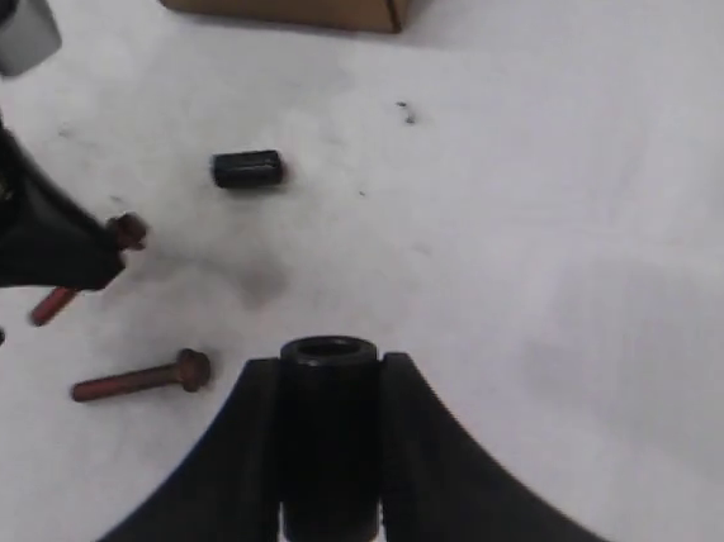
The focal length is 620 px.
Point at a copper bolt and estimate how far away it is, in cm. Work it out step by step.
Location: (189, 371)
Opposite edges: (98, 379), (211, 368)
Size in the image = √((211 − 98)² + (379 − 368)²) = 114 px
True size ≈ 5.4 cm
Depth = focal length × true size / size in the image = 620 × 5.4 / 114 = 29.4 cm
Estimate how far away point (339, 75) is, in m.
0.315
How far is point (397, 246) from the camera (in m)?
0.284
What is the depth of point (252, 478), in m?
0.081
